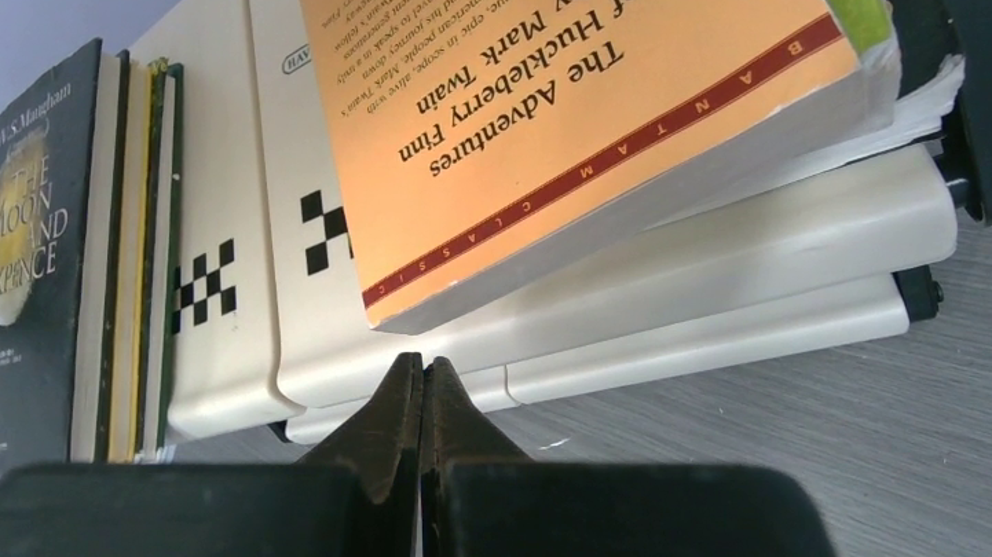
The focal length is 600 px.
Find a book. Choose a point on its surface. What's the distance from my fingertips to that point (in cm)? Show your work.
Where the fingertips would meet: at (420, 367), depth ≈ 14.9 cm
Book: at (673, 77), depth ≈ 10.4 cm
Ahead = object depth - fingertip depth = 10.4 - 14.9 = -4.5 cm
Right of the fingertips ≈ 4.5 cm
Down from the fingertips ≈ -5.6 cm
Distance = sqrt(ahead^2 + right^2 + down^2) = sqrt((-4.5)^2 + 4.5^2 + (-5.6)^2) = 8.5 cm
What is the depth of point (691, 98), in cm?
10.2
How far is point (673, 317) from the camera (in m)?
0.18
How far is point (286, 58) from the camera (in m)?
0.28
